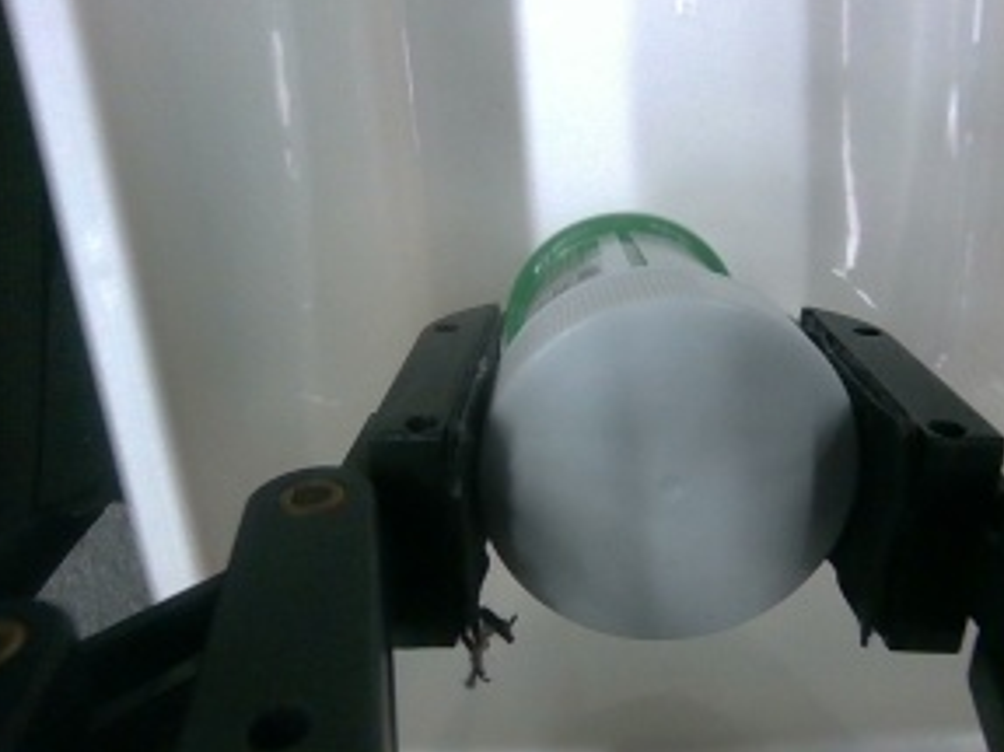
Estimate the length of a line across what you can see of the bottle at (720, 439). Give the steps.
True size: about 3.9 cm
Edge pixels: (495, 401), (856, 463)
Apparent size = sqrt((856 - 495)^2 + (463 - 401)^2) = 366 px
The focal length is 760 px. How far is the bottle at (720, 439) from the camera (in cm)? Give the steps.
Depth = focal length * true size / apparent size = 760 * 3.9 / 366 = 8.1 cm
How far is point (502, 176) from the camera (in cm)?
20.9
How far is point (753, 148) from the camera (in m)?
0.206
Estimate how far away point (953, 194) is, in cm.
21.0
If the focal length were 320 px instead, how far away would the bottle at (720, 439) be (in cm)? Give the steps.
Depth = focal length * true size / apparent size = 320 * 3.9 / 366 = 3.4 cm
